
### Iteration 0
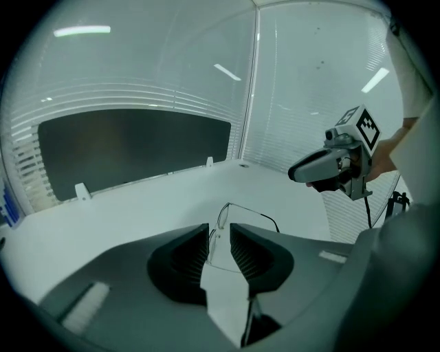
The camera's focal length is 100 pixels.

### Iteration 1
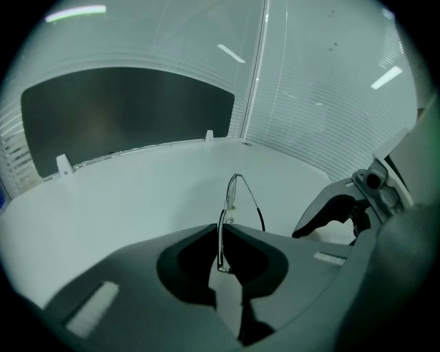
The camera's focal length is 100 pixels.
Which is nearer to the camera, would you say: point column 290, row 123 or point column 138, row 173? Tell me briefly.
Should be point column 138, row 173.
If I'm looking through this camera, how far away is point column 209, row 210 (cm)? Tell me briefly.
16.1 centimetres, roughly.
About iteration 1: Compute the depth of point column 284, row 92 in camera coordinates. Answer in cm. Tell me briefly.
48.3 centimetres.
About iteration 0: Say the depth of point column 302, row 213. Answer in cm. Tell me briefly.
The camera is 28.2 centimetres from point column 302, row 213.
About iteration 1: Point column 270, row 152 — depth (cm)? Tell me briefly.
That's 53.6 centimetres.
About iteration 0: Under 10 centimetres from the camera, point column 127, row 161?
no
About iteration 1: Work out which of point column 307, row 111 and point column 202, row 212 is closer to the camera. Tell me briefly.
Going with point column 202, row 212.
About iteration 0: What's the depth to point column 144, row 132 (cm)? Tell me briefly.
Roughly 27.5 centimetres from the viewpoint.
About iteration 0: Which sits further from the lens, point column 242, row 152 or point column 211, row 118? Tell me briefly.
It's point column 242, row 152.
